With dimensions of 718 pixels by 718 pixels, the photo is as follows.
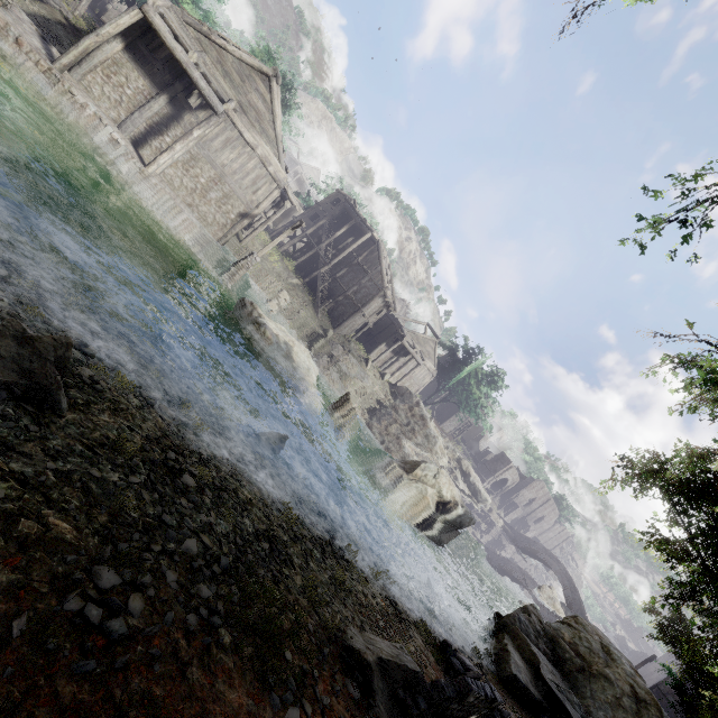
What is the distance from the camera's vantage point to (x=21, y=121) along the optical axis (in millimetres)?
12828

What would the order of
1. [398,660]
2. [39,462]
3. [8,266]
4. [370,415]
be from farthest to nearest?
[370,415]
[8,266]
[398,660]
[39,462]

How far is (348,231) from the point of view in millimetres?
38750

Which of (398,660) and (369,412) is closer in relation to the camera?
(398,660)

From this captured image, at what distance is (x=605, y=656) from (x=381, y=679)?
16344 millimetres

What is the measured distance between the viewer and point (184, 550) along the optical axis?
166 inches

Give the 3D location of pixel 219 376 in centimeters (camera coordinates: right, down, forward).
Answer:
(-465, 58, 1195)

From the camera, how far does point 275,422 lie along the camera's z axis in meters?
13.5

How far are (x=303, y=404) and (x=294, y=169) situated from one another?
66.4 metres

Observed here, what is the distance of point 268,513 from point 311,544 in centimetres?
126

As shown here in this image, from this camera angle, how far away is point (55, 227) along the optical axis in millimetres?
9672

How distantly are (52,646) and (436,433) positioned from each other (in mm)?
43071

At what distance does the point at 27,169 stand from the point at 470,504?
49.6 m

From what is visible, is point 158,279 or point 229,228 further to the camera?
point 229,228

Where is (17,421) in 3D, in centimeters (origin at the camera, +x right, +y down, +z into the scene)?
(-361, 66, 380)

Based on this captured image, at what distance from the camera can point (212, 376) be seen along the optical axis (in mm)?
11414

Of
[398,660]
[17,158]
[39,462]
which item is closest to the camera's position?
[39,462]

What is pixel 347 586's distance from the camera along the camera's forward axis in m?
6.75

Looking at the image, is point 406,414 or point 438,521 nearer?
point 438,521

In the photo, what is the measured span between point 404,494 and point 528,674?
8.73m

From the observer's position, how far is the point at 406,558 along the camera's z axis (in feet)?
48.9

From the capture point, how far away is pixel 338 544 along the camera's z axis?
29.5 ft

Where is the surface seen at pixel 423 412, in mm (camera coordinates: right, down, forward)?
(7210, 5956, 40125)
